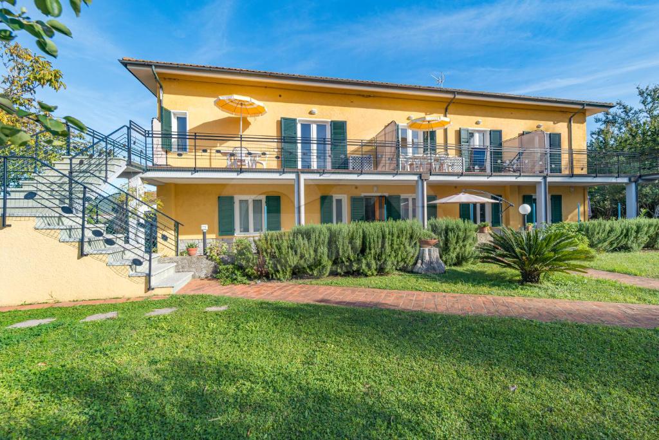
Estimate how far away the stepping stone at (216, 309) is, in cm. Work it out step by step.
Edge pixels: (204, 310), (228, 308)
True size ~ 37.7 cm
Size in the image = sqrt((228 - 204)**2 + (310 - 308)**2) = 24 px
Focal length ~ 310 px
Depth = focal length * true size / size in the image = 310 * 37.7 / 24 = 487.0 cm
